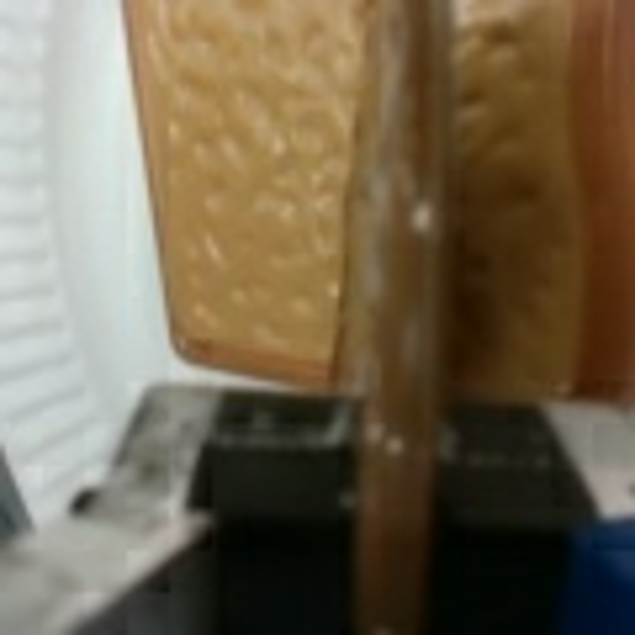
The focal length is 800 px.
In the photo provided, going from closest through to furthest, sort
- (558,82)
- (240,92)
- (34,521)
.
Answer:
(558,82)
(240,92)
(34,521)

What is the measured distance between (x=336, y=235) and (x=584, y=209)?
35mm

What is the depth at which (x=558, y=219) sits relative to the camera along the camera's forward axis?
9.3 cm

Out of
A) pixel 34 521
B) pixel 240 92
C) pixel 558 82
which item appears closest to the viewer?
pixel 558 82

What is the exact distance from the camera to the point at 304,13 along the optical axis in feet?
0.352

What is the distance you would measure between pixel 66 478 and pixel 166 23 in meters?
0.101

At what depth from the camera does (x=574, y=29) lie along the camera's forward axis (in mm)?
88

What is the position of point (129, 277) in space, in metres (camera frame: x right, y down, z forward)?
(-0.045, -0.014, 0.168)

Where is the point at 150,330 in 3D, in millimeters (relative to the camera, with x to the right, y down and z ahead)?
(-40, -2, 168)

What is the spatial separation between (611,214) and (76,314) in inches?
4.74

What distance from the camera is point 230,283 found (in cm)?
12.8

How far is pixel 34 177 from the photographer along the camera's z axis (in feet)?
0.553

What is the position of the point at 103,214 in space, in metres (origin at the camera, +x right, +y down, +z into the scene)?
(-0.050, -0.026, 0.166)

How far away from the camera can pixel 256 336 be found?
126mm

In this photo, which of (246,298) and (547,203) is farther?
(246,298)

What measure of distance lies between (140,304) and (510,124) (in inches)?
3.89

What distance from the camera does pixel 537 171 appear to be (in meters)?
0.093

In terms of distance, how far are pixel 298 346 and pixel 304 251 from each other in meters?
0.014

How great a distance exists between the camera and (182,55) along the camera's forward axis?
0.409 feet

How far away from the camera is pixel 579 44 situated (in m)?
0.088

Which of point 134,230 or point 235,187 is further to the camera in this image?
point 134,230
